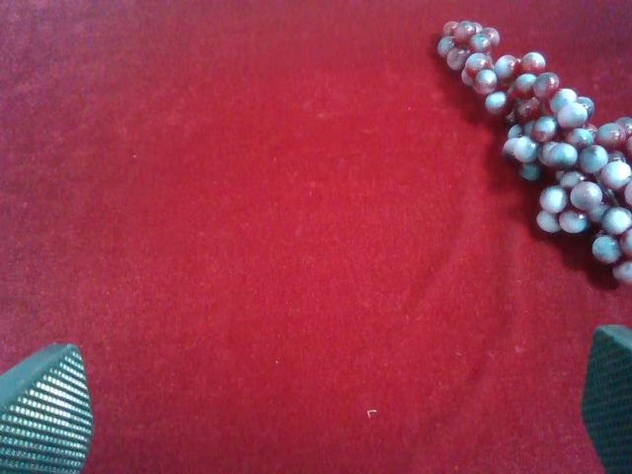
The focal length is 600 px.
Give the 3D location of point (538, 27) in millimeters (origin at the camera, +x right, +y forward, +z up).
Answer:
(199, 551, 192)

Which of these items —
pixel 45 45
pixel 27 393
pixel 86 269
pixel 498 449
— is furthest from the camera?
pixel 45 45

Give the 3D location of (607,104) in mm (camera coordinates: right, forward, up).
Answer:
(235, 495, 110)

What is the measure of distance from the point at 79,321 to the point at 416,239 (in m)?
0.233

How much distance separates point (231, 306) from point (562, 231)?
0.236 meters

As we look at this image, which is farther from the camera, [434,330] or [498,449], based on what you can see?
[434,330]

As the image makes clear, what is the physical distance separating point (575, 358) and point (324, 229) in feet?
0.601

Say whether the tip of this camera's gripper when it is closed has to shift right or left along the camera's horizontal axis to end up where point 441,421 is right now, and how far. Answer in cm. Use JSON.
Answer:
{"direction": "right", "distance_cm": 6.8}

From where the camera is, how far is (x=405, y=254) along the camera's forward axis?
41.9 cm

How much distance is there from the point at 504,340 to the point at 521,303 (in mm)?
30

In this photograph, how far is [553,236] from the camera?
0.424 metres

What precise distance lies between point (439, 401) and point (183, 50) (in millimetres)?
374

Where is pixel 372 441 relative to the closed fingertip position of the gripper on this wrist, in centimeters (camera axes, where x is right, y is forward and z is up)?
(2.7, 22.9, -8.9)

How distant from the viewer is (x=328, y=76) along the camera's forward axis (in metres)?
0.520

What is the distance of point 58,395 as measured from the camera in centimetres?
10.7

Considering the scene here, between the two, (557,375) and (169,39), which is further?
(169,39)

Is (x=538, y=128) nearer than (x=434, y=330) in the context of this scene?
No

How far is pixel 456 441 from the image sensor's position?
34.8cm

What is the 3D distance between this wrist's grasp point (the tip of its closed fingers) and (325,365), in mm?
260

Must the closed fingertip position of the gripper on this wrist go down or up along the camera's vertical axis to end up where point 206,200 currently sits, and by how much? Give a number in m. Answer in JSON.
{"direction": "up", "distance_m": 0.056}

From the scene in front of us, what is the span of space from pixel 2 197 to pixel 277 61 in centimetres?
24.8

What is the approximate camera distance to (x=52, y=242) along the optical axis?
43.0cm

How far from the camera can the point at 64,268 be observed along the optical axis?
418 mm

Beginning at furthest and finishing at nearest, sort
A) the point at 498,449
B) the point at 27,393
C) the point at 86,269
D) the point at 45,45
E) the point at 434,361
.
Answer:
the point at 45,45
the point at 86,269
the point at 434,361
the point at 498,449
the point at 27,393

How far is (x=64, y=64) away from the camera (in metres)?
0.534

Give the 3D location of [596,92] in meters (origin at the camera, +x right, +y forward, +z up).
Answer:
(0.230, 0.503, 0.121)

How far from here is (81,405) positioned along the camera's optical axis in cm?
11.7
